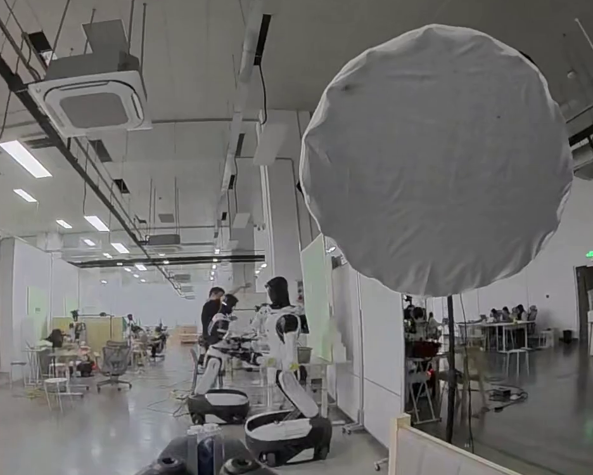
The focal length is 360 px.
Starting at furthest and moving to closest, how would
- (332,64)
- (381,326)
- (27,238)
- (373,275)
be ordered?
(27,238)
(332,64)
(381,326)
(373,275)

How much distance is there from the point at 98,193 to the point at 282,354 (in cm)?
493.4

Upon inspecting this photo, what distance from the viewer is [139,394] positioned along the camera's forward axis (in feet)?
16.960

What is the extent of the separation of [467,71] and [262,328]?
2.593 meters

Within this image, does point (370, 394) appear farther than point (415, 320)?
No

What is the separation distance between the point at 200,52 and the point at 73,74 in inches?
117.17

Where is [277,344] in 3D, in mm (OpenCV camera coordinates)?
(-140, 857, 2833)

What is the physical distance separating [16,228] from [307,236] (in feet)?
20.791

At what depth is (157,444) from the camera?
2.967m

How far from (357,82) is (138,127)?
3.231 meters

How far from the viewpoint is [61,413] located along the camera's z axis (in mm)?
3709

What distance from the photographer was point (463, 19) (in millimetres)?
4693

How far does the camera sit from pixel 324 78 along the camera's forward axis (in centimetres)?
610.7

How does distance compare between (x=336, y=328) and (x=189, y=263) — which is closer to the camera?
(x=336, y=328)

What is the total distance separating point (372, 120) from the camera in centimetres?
96.2

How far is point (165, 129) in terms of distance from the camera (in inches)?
271.89

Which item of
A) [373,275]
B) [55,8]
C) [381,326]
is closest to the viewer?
[373,275]

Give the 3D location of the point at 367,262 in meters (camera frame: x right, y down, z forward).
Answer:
(0.236, 0.079, 1.193)

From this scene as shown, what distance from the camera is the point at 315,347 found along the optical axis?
13.038ft

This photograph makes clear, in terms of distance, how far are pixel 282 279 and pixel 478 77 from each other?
250.9 cm

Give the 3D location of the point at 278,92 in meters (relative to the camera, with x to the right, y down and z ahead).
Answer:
(-0.229, -2.677, 6.386)

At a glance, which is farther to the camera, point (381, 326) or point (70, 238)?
point (70, 238)

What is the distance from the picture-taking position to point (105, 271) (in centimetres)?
699.2
